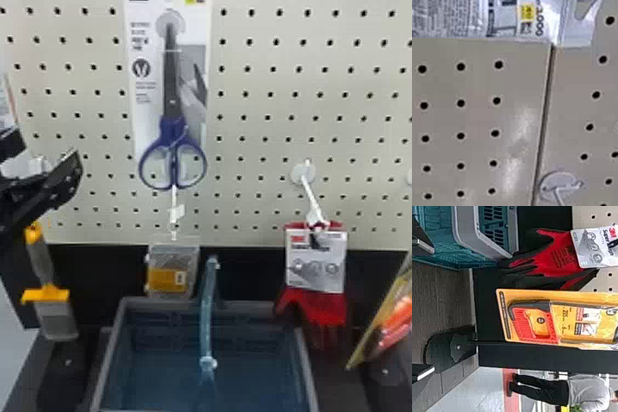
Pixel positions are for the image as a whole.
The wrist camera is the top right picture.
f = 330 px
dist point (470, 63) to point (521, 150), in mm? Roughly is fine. 92
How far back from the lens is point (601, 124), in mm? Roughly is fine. 314
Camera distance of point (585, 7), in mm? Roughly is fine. 184
